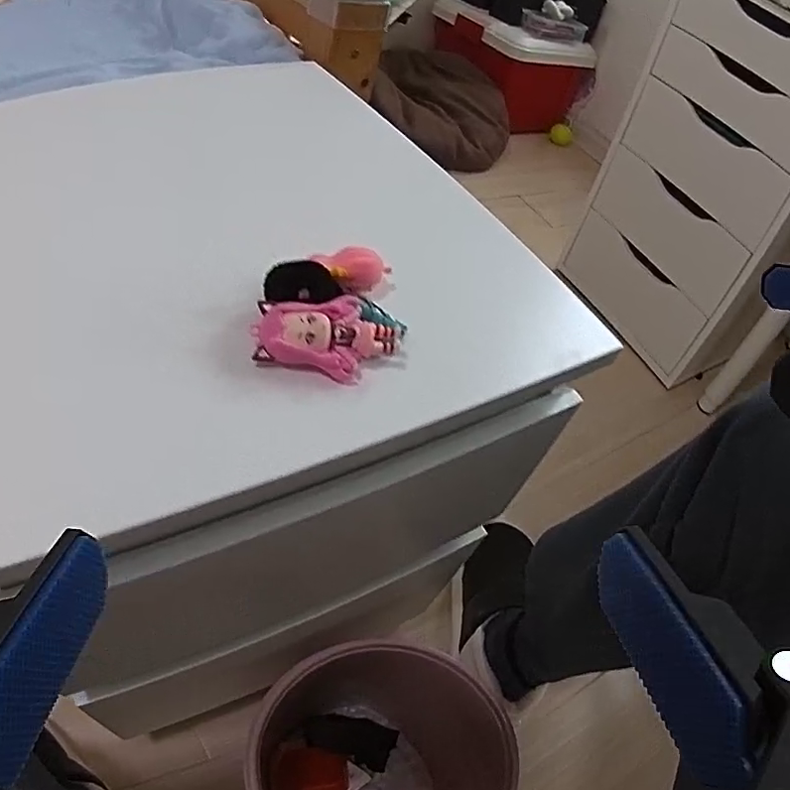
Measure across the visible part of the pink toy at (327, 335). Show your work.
Real size ≈ 5.9 cm
Endpoints: (260, 318), (393, 352)
Apparent size = √((393 − 260)² + (352 − 318)²) = 137 px
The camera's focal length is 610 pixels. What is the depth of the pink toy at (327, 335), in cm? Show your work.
Distance = focal length × real size / apparent size = 610 × 5.9 / 137 = 26.3 cm
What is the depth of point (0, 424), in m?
0.22
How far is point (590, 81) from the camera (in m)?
1.58
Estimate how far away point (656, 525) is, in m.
0.34
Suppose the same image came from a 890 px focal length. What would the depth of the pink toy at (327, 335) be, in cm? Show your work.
Distance = focal length × real size / apparent size = 890 × 5.9 / 137 = 38.3 cm
